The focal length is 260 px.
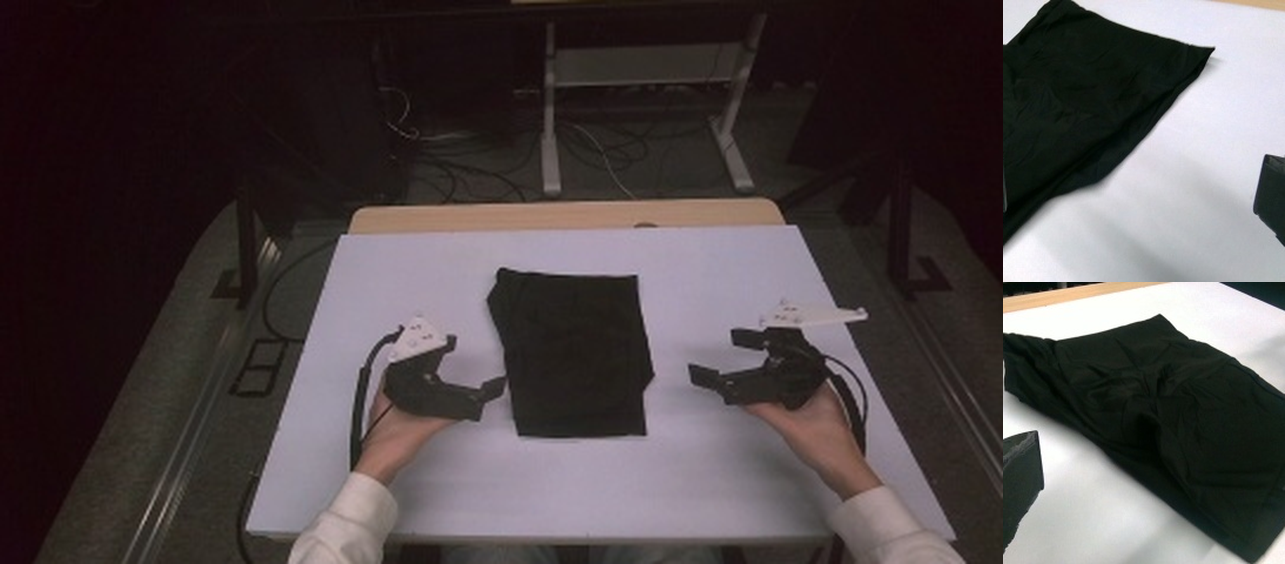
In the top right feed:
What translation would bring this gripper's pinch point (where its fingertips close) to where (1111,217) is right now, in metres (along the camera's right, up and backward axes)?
(-0.013, -0.045, -0.057)

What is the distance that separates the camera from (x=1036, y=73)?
270 millimetres

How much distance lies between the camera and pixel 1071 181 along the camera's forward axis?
18.5 cm

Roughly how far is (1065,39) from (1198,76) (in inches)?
6.77

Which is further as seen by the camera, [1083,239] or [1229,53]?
[1229,53]

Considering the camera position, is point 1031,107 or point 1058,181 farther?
point 1031,107

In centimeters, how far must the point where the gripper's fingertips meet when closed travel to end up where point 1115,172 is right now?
8.3

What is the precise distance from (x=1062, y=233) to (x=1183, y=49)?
0.207 m

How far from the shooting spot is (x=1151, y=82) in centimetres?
24.1

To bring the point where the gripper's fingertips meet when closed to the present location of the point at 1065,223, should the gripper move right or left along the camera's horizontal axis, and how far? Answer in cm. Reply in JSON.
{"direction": "left", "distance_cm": 4.4}

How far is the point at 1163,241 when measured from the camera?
6.26 inches

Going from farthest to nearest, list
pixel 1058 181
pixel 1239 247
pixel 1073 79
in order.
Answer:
pixel 1073 79, pixel 1058 181, pixel 1239 247

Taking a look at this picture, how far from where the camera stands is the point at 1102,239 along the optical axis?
0.526 feet

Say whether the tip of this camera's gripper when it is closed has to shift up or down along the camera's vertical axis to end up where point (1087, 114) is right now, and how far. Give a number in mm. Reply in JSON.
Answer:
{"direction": "up", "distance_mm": 30}

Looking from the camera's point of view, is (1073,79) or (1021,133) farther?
(1073,79)

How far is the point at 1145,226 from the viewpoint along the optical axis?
0.165 metres

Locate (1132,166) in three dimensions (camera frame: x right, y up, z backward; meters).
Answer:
(-0.009, -0.019, -0.195)

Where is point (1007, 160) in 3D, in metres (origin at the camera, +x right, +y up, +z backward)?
(-0.113, -0.016, -0.197)

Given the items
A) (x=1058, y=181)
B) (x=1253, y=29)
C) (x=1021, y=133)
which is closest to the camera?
(x=1058, y=181)

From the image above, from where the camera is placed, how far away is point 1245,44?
288 mm

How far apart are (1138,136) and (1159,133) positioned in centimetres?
1.8

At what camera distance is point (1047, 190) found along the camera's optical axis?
0.181m

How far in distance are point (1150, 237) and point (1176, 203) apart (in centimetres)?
2.9

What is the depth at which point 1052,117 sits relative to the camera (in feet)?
0.736

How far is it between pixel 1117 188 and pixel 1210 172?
0.066 meters

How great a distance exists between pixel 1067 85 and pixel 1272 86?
19.0cm

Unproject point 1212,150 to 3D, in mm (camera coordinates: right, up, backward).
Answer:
(50, -8, -201)
